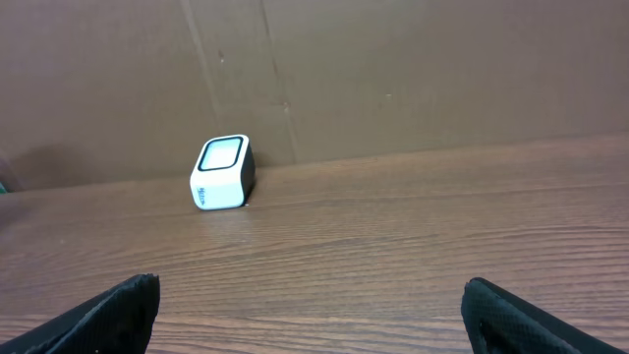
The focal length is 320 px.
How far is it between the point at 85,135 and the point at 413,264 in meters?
0.752

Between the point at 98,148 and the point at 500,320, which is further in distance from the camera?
the point at 98,148

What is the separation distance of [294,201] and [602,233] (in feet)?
1.259

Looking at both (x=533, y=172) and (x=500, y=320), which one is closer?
(x=500, y=320)

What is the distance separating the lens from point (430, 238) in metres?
0.378

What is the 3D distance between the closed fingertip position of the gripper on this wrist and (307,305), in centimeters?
24.8

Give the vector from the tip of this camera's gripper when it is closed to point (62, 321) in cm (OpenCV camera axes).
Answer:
(-5.1, -0.5, -3.0)

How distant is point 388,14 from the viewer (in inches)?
20.06

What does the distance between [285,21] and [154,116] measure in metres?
0.341

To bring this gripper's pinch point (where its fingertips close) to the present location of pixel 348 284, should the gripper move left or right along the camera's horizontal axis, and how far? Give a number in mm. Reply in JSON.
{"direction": "right", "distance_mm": 39}

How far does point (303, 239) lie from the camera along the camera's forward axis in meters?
0.422

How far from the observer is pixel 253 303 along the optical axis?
13.26 inches

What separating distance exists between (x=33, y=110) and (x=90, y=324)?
88.7 centimetres

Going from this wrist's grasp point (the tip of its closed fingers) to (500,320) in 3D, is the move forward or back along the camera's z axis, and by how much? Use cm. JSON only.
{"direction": "back", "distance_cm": 1.9}

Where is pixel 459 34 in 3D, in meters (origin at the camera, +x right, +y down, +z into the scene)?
(0.236, -0.225, 0.506)

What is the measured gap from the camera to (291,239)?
0.427 m

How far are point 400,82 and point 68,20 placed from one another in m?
0.636

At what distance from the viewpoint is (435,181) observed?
495mm

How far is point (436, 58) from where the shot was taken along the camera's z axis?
52.7 centimetres

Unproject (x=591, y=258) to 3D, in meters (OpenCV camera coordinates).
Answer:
(0.275, 0.081, 0.311)

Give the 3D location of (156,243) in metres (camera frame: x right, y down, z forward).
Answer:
(-0.233, 0.102, 0.477)

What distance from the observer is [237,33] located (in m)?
0.562

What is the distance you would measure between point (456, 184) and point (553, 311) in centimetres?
23.1

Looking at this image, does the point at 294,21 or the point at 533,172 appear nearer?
the point at 533,172

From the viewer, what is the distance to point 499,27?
19.38 inches

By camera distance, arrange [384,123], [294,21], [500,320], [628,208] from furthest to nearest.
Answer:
[384,123] > [294,21] > [628,208] > [500,320]

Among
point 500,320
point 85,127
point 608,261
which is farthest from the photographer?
point 85,127
